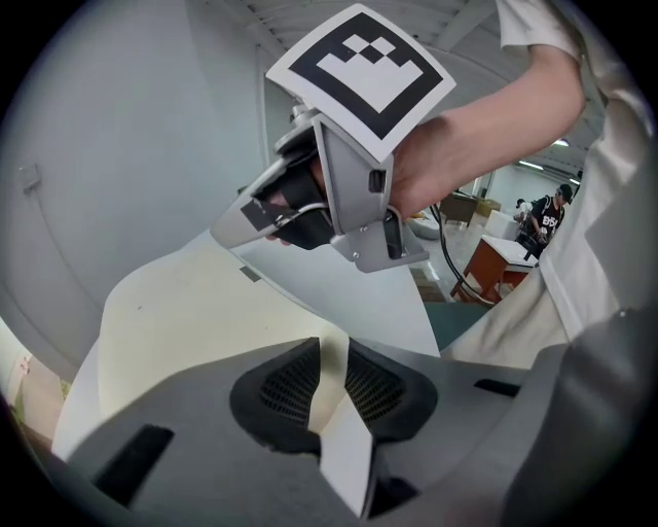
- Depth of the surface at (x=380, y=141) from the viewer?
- 7.3 cm.
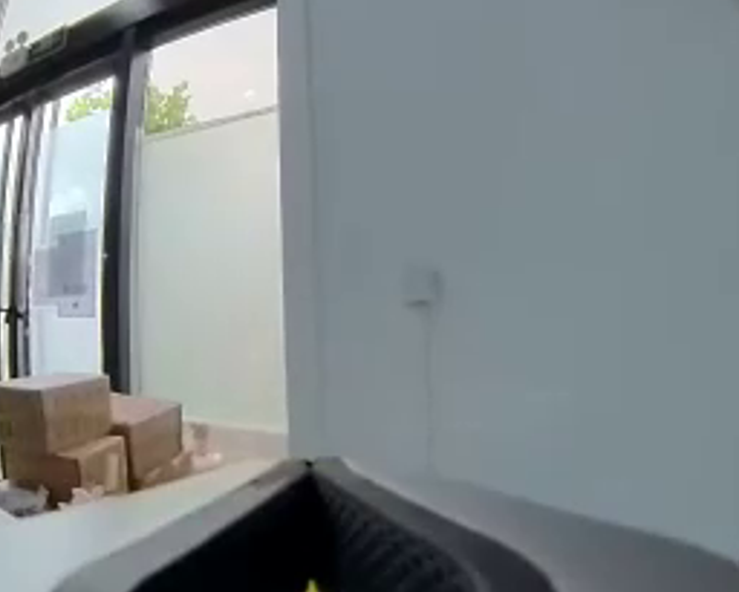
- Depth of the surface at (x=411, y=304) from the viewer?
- 112.1 cm.
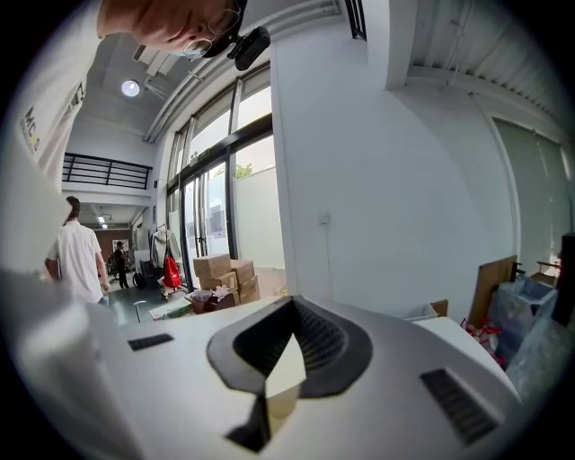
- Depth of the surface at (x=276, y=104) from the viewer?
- 121.3 cm.
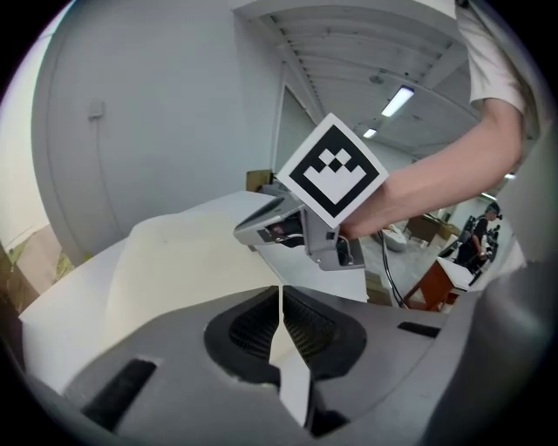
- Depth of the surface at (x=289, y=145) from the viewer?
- 264.1 cm.
